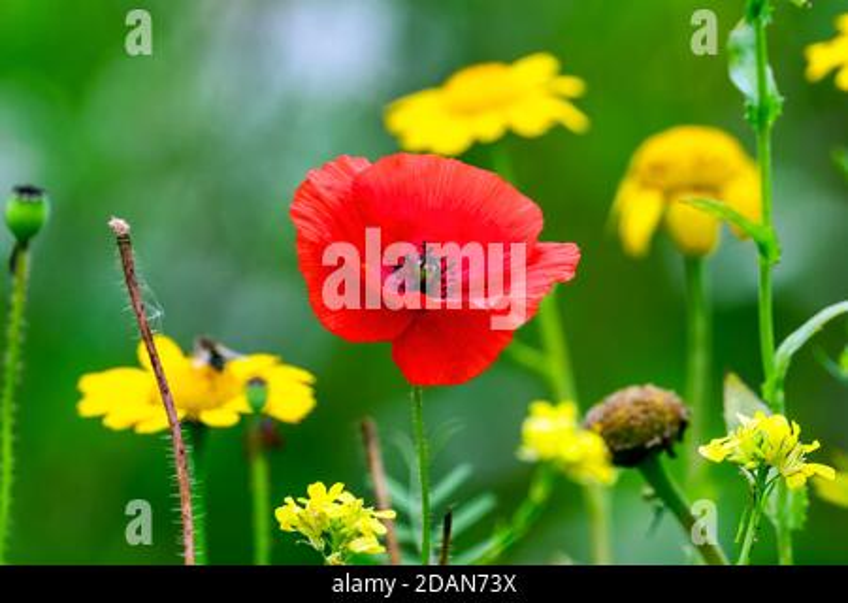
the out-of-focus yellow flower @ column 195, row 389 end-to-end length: 2.1 inches
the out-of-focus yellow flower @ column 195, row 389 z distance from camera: 22.4 inches
